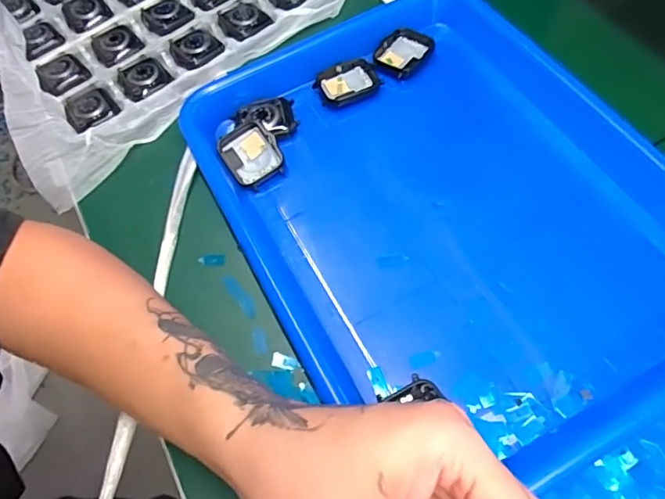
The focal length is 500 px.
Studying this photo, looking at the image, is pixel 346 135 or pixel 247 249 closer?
pixel 247 249

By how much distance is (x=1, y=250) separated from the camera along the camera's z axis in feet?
0.91

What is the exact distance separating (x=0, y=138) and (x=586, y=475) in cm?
160.0

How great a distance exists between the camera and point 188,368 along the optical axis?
0.719 ft

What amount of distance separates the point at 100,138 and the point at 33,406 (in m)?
0.86

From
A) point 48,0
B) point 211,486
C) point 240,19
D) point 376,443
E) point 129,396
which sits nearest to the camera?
point 376,443

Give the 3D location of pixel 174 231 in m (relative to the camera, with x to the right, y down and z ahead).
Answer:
(-0.109, -0.012, 0.347)

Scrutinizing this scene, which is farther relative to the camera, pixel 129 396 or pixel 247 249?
pixel 247 249

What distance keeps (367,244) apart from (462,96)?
0.456 feet

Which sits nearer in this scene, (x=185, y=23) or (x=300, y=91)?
(x=300, y=91)

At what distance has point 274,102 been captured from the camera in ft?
1.25

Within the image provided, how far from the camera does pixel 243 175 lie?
0.36 metres

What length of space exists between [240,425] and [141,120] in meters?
0.28

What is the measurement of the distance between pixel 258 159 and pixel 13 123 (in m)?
0.19

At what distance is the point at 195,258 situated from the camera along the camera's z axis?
34.0cm

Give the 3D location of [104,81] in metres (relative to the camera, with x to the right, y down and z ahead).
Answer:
(-0.187, -0.138, 0.412)

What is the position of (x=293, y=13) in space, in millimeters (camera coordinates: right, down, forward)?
(-33, -199, 425)

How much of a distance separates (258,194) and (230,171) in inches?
1.06

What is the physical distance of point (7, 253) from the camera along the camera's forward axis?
277 millimetres

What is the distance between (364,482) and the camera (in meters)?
0.17

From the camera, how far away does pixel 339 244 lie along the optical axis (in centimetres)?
32.9

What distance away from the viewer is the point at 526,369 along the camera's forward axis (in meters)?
0.28

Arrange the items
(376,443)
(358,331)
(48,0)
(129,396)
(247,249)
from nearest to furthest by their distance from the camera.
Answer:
(376,443) → (129,396) → (358,331) → (247,249) → (48,0)
